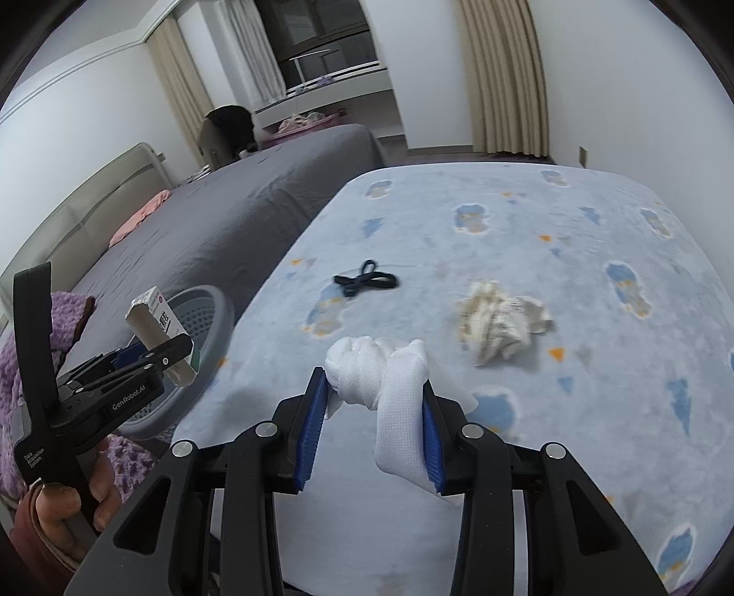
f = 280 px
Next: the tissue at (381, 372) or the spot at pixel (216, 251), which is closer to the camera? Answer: the tissue at (381, 372)
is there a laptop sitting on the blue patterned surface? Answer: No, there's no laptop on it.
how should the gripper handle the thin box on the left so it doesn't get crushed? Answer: Light grip, keep it steady
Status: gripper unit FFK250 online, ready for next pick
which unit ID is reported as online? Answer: FFK250
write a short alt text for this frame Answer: A black gripper holds a white crumpled item above a light blue patterned surface in a bedroom.
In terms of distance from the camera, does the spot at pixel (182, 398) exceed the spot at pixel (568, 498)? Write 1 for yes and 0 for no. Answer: 1
